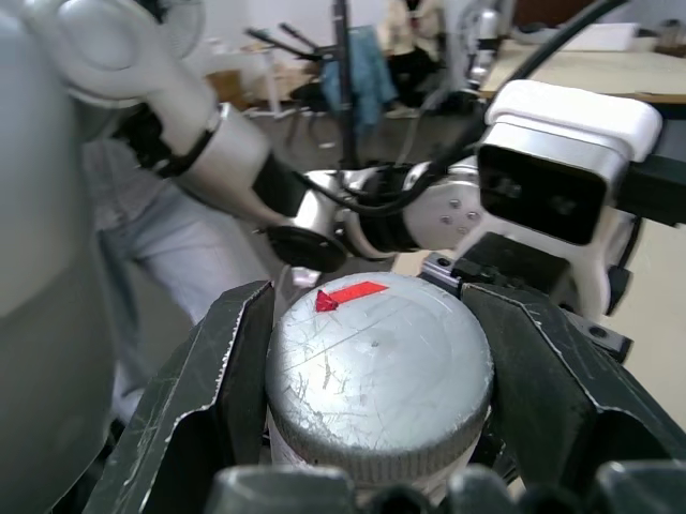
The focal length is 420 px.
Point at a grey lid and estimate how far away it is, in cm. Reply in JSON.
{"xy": [379, 380], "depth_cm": 7.9}
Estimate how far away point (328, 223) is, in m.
0.339
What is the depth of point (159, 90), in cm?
25.1
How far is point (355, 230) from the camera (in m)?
0.334
